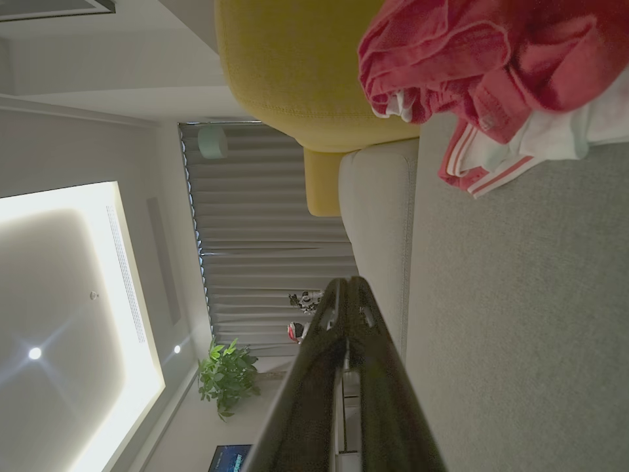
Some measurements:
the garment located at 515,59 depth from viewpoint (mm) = 129
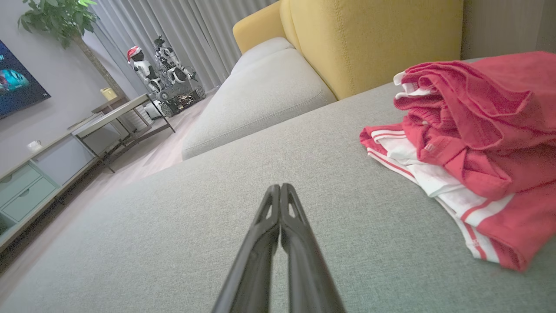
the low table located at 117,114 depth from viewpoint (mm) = 1978
